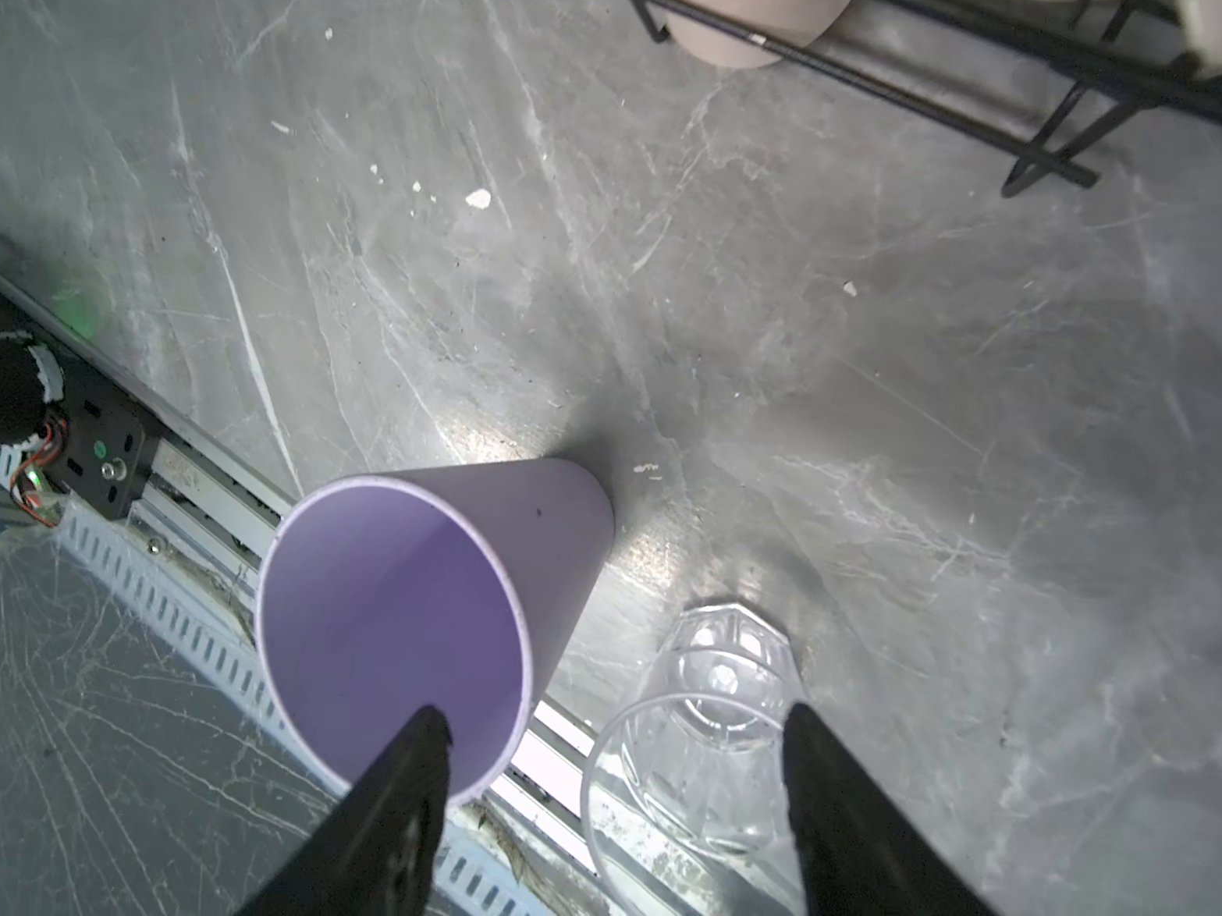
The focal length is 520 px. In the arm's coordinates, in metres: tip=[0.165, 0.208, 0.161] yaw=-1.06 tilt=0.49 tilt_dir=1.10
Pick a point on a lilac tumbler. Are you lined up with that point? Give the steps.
Lilac tumbler: at (483, 530)
Where the gripper would land: (696, 532)
Offset right in the picture ≈ -0.039 m
Offset up in the picture ≈ 0.026 m
Picture right, in the arm's axes = (cos(yaw), sin(yaw)) = (cos(-1.06), sin(-1.06)) = (0.489, -0.872)
Picture up, in the arm's axes = (-sin(yaw), cos(yaw)) = (0.872, 0.489)
Move = offset right × picture right + offset up × picture up = -0.039 × (0.489, -0.872) + 0.026 × (0.872, 0.489) = (0.004, 0.047) m
Goal = tip + move = (0.165, 0.208) + (0.004, 0.047) = (0.169, 0.255) m
Length of the move = √(0.004² + 0.047²) = 0.047 m
Lined up (within 0.02 m)? 0.047 ≥ 0.02, so no
